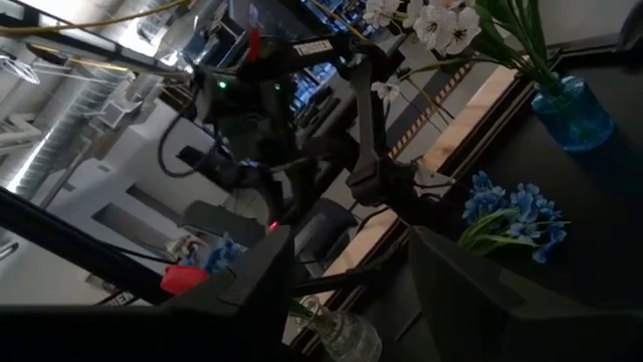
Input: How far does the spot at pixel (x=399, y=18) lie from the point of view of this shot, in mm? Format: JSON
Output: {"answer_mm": 370}
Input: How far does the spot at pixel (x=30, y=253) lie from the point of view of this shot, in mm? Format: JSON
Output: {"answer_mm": 4371}
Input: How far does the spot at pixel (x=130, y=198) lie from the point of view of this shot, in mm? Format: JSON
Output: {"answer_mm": 5056}
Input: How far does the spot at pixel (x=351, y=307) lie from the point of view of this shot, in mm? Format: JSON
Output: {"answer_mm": 590}
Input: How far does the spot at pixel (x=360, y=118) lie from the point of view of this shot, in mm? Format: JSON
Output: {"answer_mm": 605}
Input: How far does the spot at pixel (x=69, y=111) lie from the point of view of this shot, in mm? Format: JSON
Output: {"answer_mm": 3767}
